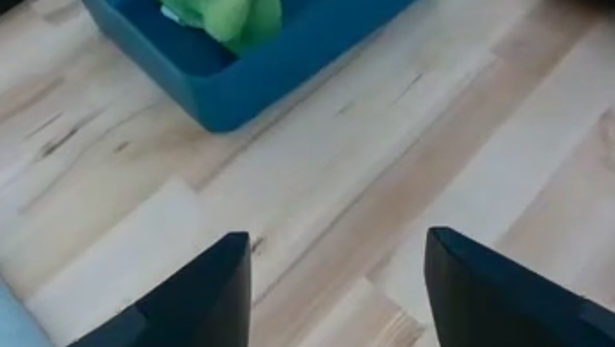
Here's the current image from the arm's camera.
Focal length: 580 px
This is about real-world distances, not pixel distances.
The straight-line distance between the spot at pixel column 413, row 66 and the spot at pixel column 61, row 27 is 27.5 cm.
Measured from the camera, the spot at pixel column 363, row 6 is 39.5 cm away.
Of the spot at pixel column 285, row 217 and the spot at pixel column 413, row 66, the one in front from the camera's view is the spot at pixel column 285, row 217.
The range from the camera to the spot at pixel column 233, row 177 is 36.6 cm.
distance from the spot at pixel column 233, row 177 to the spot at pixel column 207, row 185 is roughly 1.8 cm
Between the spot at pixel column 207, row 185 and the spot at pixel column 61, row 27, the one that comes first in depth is the spot at pixel column 207, row 185.
